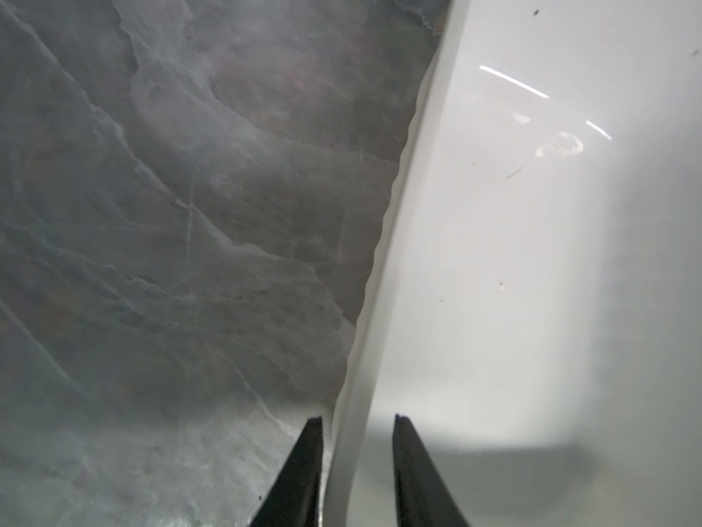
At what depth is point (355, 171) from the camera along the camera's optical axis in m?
0.150

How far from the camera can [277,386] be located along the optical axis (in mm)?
132

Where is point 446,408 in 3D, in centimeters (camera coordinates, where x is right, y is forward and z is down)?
(4.7, 14.2, 6.7)

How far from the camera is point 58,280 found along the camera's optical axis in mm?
123

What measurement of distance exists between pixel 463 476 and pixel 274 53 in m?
0.217

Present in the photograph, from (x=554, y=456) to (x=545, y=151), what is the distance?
15.4 cm

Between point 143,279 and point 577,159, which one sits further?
point 577,159

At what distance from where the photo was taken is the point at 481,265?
15.0 centimetres

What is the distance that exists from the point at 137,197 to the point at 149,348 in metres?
0.061

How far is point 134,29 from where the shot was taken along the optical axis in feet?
0.458

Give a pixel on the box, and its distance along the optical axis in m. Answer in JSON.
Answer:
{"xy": [549, 273], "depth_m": 0.155}

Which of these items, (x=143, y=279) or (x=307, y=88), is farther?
(x=307, y=88)

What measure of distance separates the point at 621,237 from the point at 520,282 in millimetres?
67

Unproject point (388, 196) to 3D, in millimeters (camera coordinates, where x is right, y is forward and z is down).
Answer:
(19, 151, -32)

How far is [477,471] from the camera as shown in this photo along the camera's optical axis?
141 mm

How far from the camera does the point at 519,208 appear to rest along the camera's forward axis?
155 mm

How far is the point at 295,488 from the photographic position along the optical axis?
6.6cm
